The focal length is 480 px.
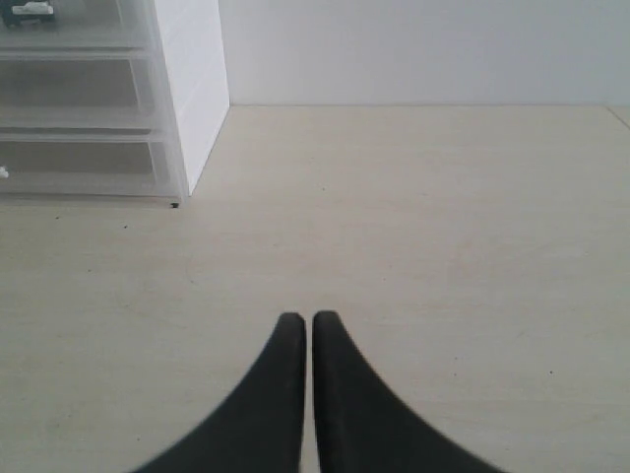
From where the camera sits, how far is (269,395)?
3.11 inches

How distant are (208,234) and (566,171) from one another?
38.1 cm

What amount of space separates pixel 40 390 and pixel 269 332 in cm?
14.7

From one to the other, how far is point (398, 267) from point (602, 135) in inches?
14.62

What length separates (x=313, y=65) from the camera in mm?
644

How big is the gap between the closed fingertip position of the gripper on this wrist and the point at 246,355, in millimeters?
221

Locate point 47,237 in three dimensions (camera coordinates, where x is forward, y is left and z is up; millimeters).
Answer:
(435, 236, -20)

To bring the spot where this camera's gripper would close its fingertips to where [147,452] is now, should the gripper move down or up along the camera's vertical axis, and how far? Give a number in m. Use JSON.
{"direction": "down", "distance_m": 0.100}

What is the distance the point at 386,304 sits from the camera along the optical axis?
36.5 centimetres

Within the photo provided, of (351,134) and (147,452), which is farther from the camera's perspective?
(351,134)

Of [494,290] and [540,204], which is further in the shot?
[540,204]

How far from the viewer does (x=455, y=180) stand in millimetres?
512

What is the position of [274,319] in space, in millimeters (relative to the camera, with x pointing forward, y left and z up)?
(353, 29, -76)

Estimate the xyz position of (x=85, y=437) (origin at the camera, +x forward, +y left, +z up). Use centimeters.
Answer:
(28.2, 13.1, -12.7)

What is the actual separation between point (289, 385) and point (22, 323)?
1.126 feet

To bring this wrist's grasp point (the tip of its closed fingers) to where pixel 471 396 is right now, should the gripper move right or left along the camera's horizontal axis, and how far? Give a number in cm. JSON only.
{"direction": "right", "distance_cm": 9.8}

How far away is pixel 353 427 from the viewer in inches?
2.74

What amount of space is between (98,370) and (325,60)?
0.469 meters

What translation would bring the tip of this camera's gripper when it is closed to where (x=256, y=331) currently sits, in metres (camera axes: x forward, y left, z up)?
(0.224, 0.040, -0.050)

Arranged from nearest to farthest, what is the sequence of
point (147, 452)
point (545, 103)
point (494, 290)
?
point (147, 452)
point (494, 290)
point (545, 103)

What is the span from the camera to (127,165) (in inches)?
18.43

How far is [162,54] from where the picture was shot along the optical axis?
407 millimetres

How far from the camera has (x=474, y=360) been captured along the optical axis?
323mm

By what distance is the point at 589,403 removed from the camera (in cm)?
29.7

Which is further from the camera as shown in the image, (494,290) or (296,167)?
(296,167)

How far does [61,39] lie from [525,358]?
1.401ft

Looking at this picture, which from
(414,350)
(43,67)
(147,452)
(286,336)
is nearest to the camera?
(286,336)
